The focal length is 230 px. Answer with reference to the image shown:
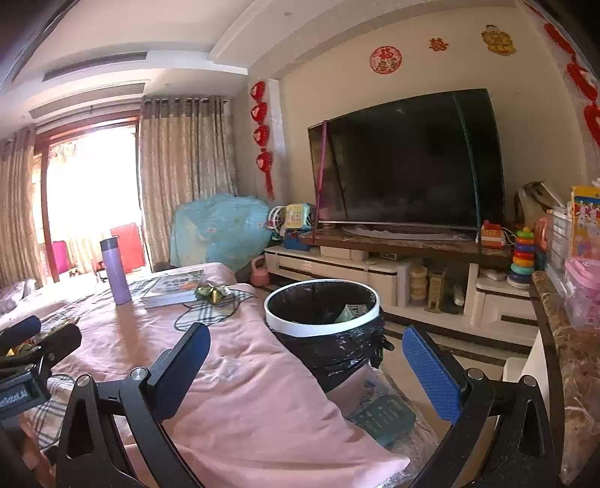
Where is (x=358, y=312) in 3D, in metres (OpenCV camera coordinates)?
(0.095, 0.095, 0.391)

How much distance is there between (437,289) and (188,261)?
77.64 inches

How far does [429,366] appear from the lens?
7.8 cm

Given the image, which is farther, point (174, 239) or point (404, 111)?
point (174, 239)

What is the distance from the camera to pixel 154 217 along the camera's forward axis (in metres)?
2.10

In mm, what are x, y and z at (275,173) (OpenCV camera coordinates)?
(-261, -764, 2009)

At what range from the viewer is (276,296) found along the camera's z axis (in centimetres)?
44.4

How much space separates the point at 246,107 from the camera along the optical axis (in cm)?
219.8

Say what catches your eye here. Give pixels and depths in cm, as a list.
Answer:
- green packet [382, 414]: 37.1 cm
- TV [409, 161]: 108.1 cm

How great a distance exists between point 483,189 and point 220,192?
8.538 feet

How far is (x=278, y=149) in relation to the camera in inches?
76.29

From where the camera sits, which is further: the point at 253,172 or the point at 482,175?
the point at 253,172

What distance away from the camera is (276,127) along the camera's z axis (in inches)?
74.08

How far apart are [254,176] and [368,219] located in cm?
150.3

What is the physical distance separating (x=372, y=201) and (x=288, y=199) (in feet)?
3.07

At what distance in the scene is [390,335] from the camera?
106.0cm

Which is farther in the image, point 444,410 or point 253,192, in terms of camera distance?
point 253,192

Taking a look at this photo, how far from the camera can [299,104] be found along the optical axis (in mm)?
1686
